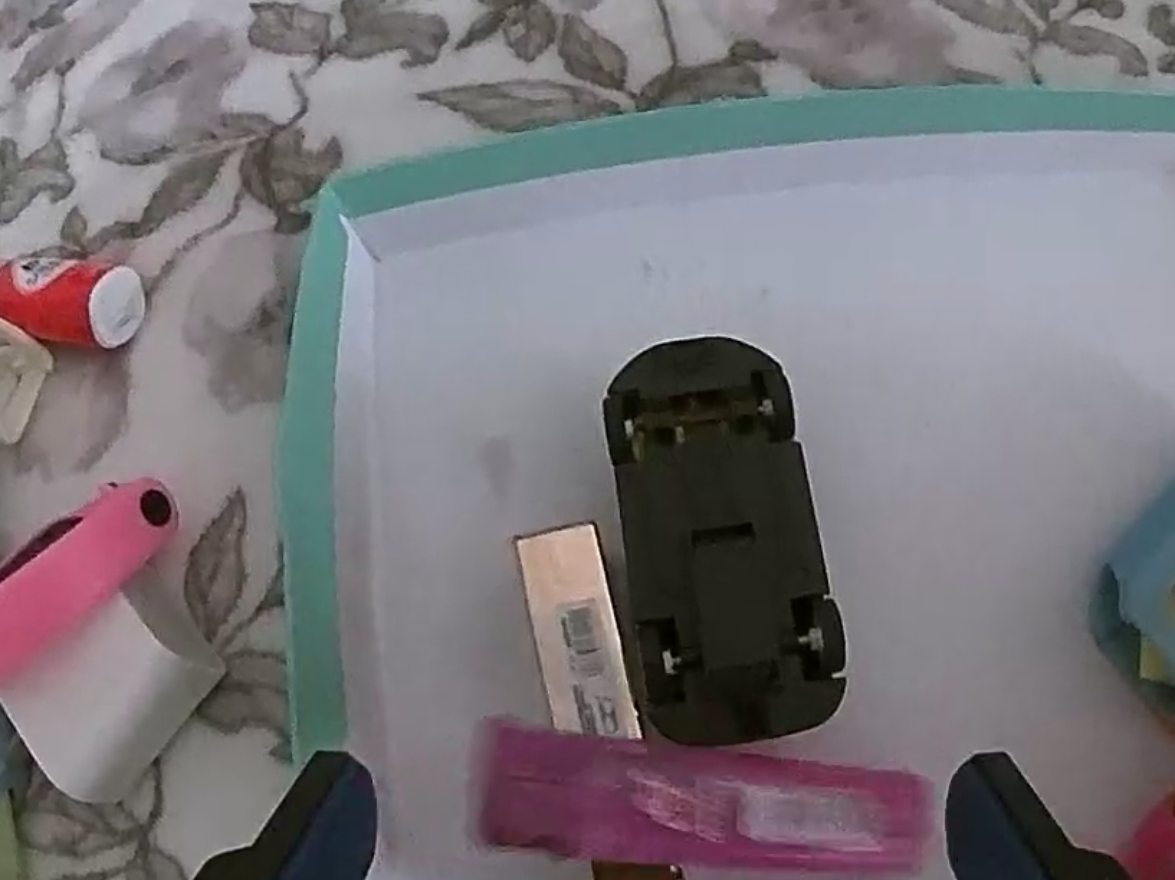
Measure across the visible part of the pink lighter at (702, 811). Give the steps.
Physical size ≈ 1.9 cm
Edge pixels: (696, 865), (711, 749)
Size in pixels = sqrt((711 - 696)^2 + (865 - 749)^2) = 117 px
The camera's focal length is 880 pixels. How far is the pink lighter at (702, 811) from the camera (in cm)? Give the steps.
Distance from the camera = focal length * physical size / size in pixels = 880 * 1.9 / 117 = 14.3 cm
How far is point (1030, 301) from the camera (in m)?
0.19
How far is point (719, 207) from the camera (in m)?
0.20
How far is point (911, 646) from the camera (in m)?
0.17
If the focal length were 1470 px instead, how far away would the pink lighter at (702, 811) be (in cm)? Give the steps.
Distance from the camera = focal length * physical size / size in pixels = 1470 * 1.9 / 117 = 23.9 cm
